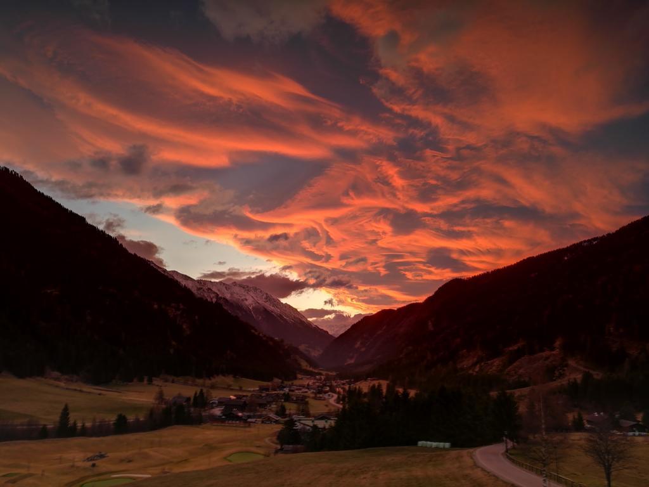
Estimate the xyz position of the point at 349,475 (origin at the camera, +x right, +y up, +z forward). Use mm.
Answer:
(3667, -33927, 66500)

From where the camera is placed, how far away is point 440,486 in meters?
54.8

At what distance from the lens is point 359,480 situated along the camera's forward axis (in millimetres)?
63000

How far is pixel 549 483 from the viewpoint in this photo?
52.3m

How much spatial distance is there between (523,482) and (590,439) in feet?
45.9

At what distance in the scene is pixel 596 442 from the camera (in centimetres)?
5797

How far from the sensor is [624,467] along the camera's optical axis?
2456 inches

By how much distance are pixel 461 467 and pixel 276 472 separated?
2947cm

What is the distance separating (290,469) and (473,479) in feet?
104

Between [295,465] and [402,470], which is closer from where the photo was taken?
[402,470]

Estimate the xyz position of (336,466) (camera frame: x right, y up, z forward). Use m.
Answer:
(1.91, -36.28, 73.94)

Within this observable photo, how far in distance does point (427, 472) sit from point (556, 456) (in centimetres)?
1963

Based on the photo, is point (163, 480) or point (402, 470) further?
point (163, 480)

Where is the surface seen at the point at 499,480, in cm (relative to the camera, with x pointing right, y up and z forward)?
(2109, -2859, 5484)

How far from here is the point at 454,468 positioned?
6231 centimetres

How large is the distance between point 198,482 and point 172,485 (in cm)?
452

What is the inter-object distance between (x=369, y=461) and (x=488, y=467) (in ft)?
70.9

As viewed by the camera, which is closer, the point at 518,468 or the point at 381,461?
the point at 518,468

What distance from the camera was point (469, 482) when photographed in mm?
55250

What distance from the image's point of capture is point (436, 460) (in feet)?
231

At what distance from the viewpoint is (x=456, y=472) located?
6047cm
